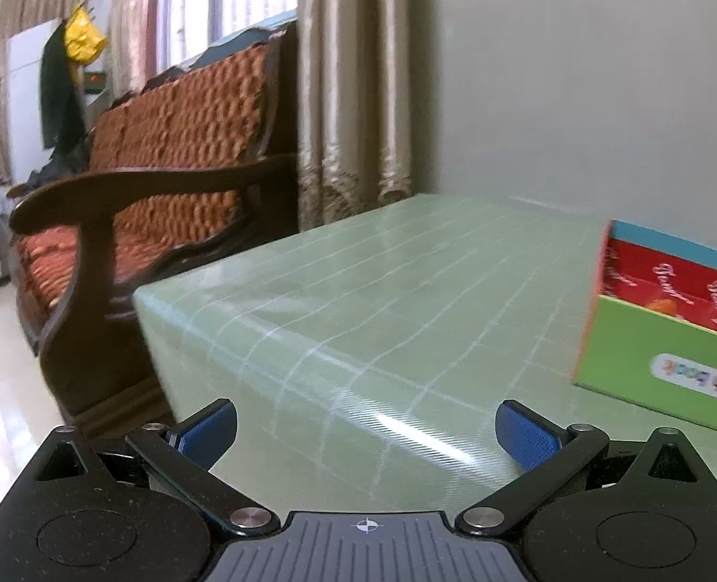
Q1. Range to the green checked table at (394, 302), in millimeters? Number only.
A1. 297

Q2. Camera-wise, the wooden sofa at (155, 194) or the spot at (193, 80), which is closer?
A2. wooden sofa at (155, 194)

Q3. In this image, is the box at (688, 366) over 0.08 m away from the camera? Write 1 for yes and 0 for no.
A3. 1

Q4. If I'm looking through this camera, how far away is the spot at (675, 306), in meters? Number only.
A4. 0.239

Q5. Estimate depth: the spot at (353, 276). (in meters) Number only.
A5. 0.341

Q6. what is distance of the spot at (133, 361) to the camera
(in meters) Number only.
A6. 0.605

